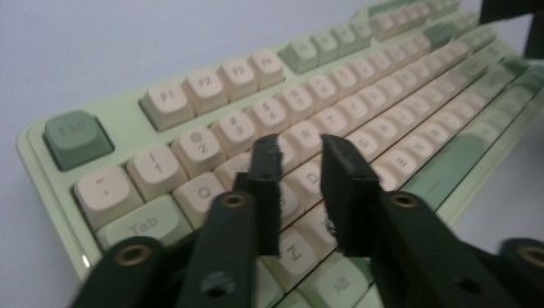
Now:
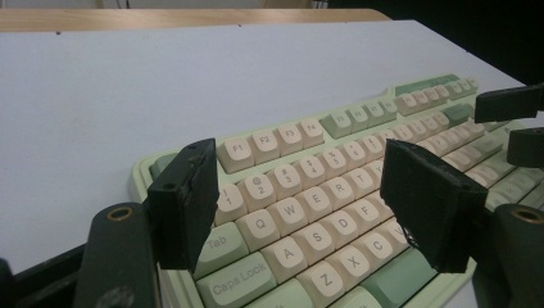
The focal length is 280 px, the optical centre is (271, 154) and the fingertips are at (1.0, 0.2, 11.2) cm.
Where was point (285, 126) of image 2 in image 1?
[232, 62]
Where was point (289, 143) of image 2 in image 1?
[238, 83]
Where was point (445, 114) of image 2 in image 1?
[426, 36]
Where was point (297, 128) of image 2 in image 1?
[247, 64]
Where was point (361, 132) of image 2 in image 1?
[330, 64]
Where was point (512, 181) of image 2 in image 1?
[499, 106]
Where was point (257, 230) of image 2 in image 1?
[200, 201]
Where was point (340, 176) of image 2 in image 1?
[306, 120]
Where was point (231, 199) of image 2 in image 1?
[161, 165]
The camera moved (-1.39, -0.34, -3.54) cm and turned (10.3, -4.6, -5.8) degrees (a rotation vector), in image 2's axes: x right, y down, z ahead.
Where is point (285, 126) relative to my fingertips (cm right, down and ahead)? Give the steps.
Match in image 1: (232, 62)
Lens distortion: small
Corrected for the turn = (232, 62) rotated by (-10.3, 4.6, 5.8) degrees = (262, 113)
Shift in x = 262 - 285 = -23 px
Pixels from centre = 262 - 271 = -9 px
Depth = (focal length * move right - pixels from centre * move ahead) / shift = (280 * (-1.39) - (-9) * (-3.54)) / (-23) = (-389.2 - 31.86) / (-23) = -421.06 / (-23) = 18.3 cm
Right of the camera = (x - centre x) * depth / focal length = (285 - 271) * 18.3 / 280 = 0.9 cm
Down from the camera = (y - centre y) * depth / focal length = (126 - 154) * 18.3 / 280 = -1.8 cm
From the fingertips = (right, down, depth) - fingertips = (0.9, -1.8, 18.3) - (1.0, 0.2, 11.2) = (-0.1, -2.0, 7.1) cm
Between the fingers? no
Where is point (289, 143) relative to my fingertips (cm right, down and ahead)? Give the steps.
Match in image 1: (238, 83)
Lens distortion: small
Corrected for the turn = (238, 83) rotated by (-10.3, 4.6, 5.8) degrees = (266, 133)
Shift in x = 266 - 289 = -23 px
Pixels from centre = 266 - 271 = -5 px
Depth = (focal length * move right - pixels from centre * move ahead) / shift = (280 * (-1.39) - (-5) * (-3.54)) / (-23) = (-389.2 - 17.7) / (-23) = -406.9 / (-23) = 17.7 cm
Right of the camera = (x - centre x) * depth / focal length = (289 - 271) * 17.7 / 280 = 1.1 cm
Down from the camera = (y - centre y) * depth / focal length = (143 - 154) * 17.7 / 280 = -0.7 cm
From the fingertips = (right, down, depth) - fingertips = (1.1, -0.7, 17.7) - (1.0, 0.2, 11.2) = (0.1, -0.9, 6.5) cm
Between the fingers? no
